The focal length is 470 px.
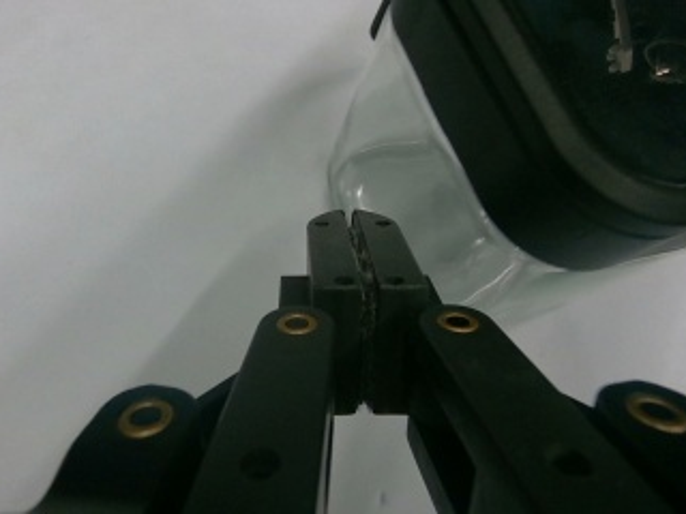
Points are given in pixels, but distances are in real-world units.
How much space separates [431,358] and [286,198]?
93 mm

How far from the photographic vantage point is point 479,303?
152 mm

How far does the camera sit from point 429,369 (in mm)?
73

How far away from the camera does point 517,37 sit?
0.08m

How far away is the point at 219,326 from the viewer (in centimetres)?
13.1

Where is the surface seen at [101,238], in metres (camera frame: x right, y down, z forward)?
(-0.071, -0.005, 0.132)

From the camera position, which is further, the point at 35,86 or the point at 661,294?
the point at 661,294

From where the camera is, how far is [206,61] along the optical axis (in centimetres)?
16.5

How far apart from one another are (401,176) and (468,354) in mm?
102

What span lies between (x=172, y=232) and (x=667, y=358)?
0.553 ft

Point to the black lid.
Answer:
(524, 138)

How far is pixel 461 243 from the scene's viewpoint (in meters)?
0.15

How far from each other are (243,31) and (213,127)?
0.05m

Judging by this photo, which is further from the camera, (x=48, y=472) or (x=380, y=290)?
(x=48, y=472)

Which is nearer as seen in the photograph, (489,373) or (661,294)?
(489,373)

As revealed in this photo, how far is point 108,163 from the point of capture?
141mm

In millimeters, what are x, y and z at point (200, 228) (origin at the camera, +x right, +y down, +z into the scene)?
(-44, -9, 141)

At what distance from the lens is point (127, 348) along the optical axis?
123 mm
